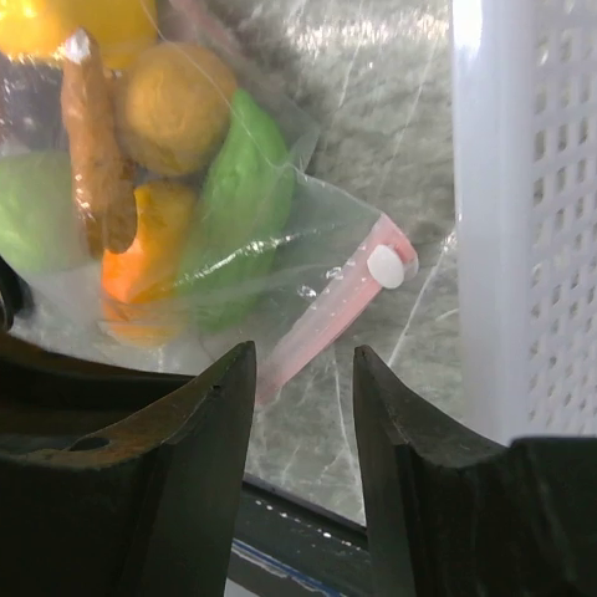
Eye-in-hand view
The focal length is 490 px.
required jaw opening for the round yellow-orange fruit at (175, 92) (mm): 50
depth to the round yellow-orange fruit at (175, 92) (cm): 21.5
